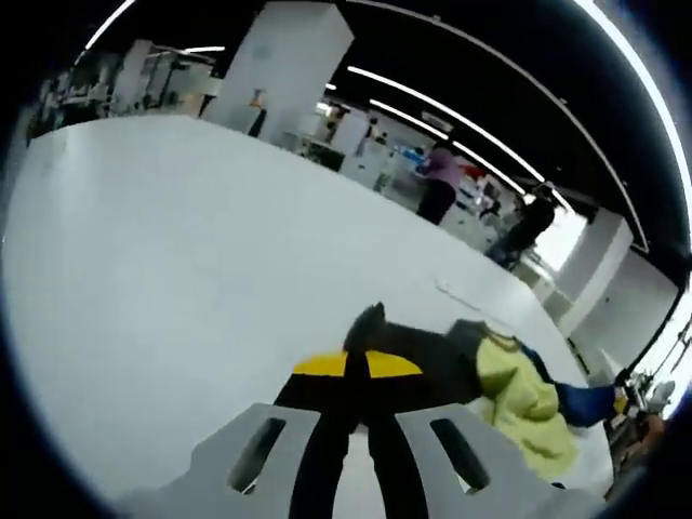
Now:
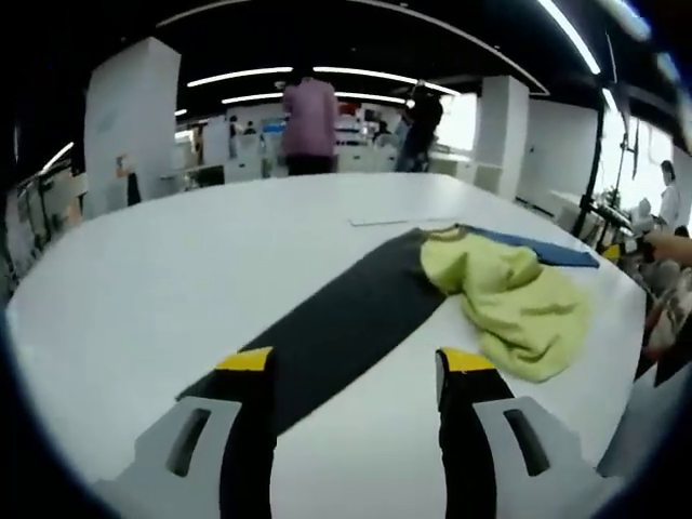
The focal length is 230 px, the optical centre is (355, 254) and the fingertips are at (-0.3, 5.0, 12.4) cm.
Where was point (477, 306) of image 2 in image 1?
[497, 417]
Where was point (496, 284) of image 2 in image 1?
[520, 408]
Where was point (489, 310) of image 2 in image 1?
[503, 425]
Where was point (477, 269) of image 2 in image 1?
[515, 387]
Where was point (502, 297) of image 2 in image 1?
[517, 421]
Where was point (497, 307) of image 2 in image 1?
[510, 427]
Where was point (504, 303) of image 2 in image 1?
[516, 426]
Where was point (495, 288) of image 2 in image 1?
[517, 410]
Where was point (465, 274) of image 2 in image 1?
[506, 386]
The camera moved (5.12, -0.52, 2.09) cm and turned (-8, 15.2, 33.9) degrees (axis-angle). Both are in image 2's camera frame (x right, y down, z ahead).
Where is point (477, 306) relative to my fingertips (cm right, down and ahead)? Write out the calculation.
Match in image 1: (497, 417)
Lens distortion: too large to triangulate
Estimated depth: about 23.1 cm
Right of the camera: about 13.8 cm
Down from the camera: about 5.9 cm
From the fingertips = (right, down, depth) - fingertips = (13.8, 5.9, 23.1) - (-0.3, 5.0, 12.4) = (14.1, 0.9, 10.7) cm
Between the fingers? no
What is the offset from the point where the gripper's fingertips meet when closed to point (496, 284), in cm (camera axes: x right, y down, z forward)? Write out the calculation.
Match in image 1: (520, 408)
Lens distortion: too large to triangulate
Estimated depth: about 26.9 cm
Right of the camera: about 19.2 cm
Down from the camera: about 4.2 cm
From the fingertips = (right, down, depth) - fingertips = (19.2, 4.2, 26.9) - (-0.3, 5.0, 12.4) = (19.5, -0.8, 14.5) cm
Between the fingers? no
